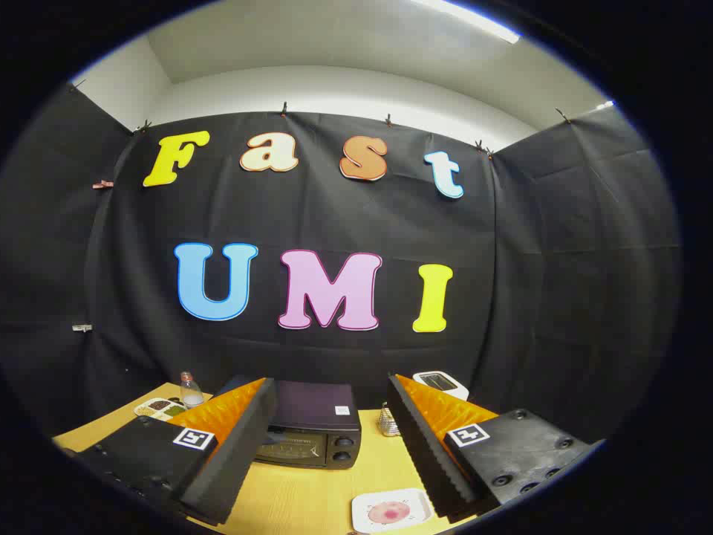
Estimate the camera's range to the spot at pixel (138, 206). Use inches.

27.5

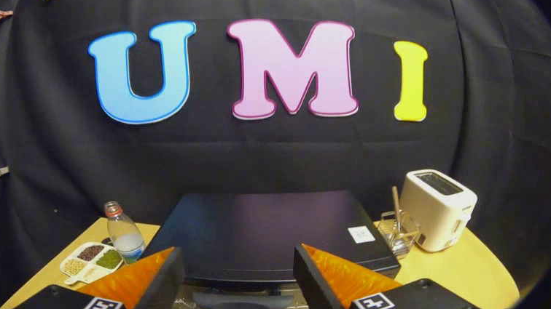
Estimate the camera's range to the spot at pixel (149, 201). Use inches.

25.2

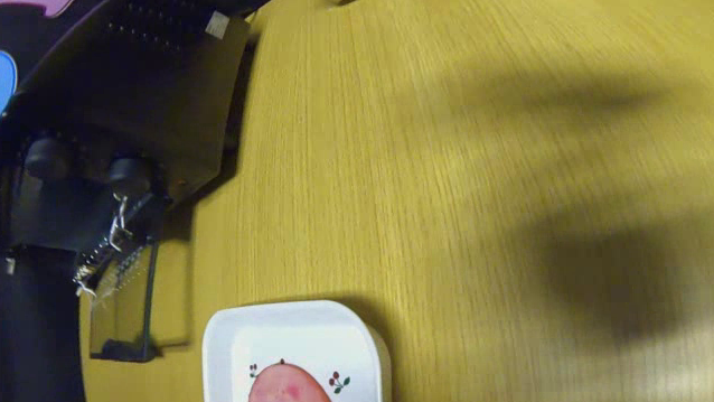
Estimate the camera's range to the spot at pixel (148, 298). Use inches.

9.8

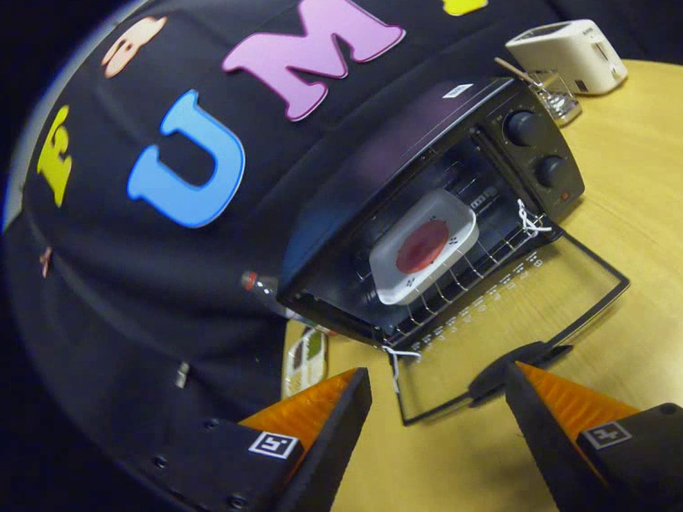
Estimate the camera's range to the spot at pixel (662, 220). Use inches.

6.3

